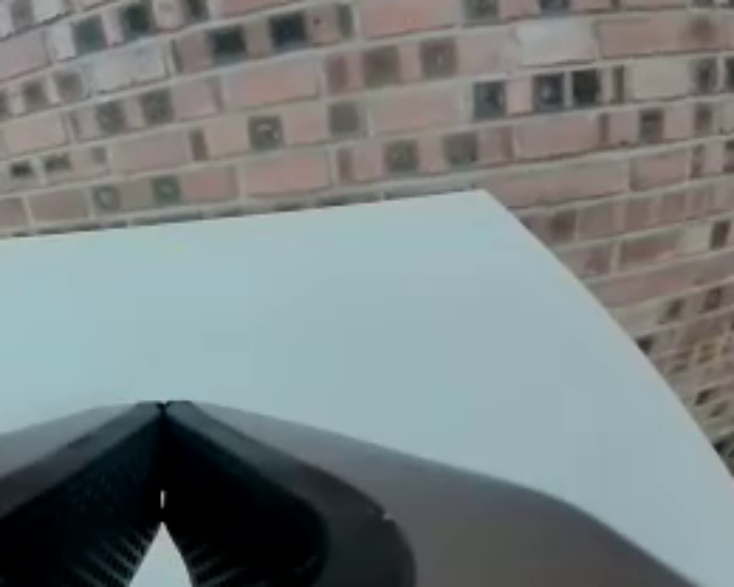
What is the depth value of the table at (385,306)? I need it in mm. 370 millimeters.
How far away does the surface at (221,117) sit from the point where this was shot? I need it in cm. 49.6 centimeters.
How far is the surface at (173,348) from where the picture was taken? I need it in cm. 32.0 centimeters.
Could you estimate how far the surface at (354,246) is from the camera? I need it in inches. 18.3 inches.
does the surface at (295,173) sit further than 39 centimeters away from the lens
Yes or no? Yes.
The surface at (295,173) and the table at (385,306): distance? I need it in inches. 10.5 inches.
